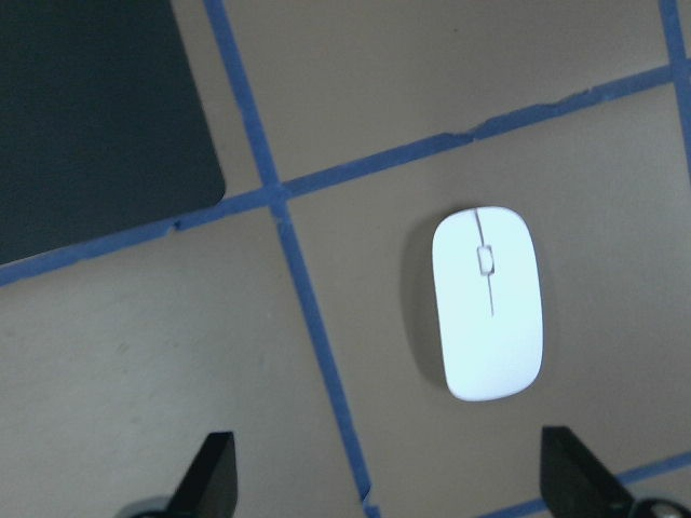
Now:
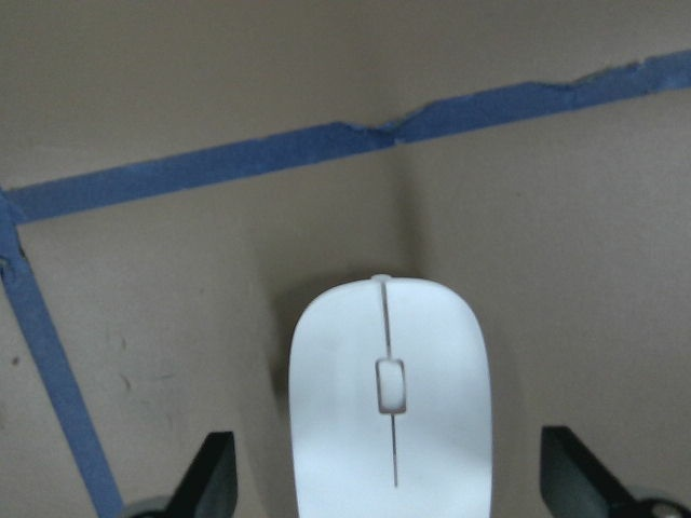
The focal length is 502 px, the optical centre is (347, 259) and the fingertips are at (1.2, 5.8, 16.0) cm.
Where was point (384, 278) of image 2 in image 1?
[475, 208]
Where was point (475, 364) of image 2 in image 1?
[527, 246]
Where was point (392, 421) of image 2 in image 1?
[488, 279]
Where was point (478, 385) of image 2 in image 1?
[530, 257]
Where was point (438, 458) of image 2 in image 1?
[513, 297]
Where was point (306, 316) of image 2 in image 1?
[437, 230]
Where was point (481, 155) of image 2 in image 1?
[516, 143]
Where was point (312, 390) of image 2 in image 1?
[444, 265]
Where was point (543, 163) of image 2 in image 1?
[547, 144]
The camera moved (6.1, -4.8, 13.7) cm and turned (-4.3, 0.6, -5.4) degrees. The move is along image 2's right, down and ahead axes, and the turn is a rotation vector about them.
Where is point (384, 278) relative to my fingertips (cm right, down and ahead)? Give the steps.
Match in image 1: (475, 208)
Lens distortion: small
Without the rotation = (475, 208) rotated by (4.3, -0.6, 5.4) degrees = (477, 182)
Shift in y = 182 - 278 = -96 px
Pixels from centre = 182 - 259 = -77 px
Depth = (focal length * move down - pixels from centre * move ahead) / shift = (502 * (-4.8) - (-77) * 13.7) / (-96) = (-2409.6 - (-1054.9)) / (-96) = -1354.7 / (-96) = 14.1 cm
Right of the camera = (x - centre x) * depth / focal length = (384 - 347) * 14.1 / 502 = 1.0 cm
Down from the camera = (y - centre y) * depth / focal length = (278 - 259) * 14.1 / 502 = 0.5 cm
From the fingertips = (right, down, depth) - fingertips = (1.0, 0.5, 14.1) - (1.2, 5.8, 16.0) = (-0.2, -5.3, -1.9) cm
Between the fingers? no
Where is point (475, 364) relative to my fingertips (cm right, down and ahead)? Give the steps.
Match in image 1: (527, 246)
Lens distortion: small
Without the rotation = (527, 246) rotated by (4.3, -0.6, 5.4) degrees = (524, 225)
Shift in y = 225 - 364 = -139 px
Pixels from centre = 225 - 259 = -34 px
Depth = (focal length * move down - pixels from centre * move ahead) / shift = (502 * (-4.8) - (-34) * 13.7) / (-139) = (-2409.6 - (-465.8)) / (-139) = -1943.8 / (-139) = 14.0 cm
Right of the camera = (x - centre x) * depth / focal length = (475 - 347) * 14.0 / 502 = 3.6 cm
Down from the camera = (y - centre y) * depth / focal length = (364 - 259) * 14.0 / 502 = 2.9 cm
From the fingertips = (right, down, depth) - fingertips = (3.6, 2.9, 14.0) - (1.2, 5.8, 16.0) = (2.4, -2.9, -2.0) cm
Between the fingers? no
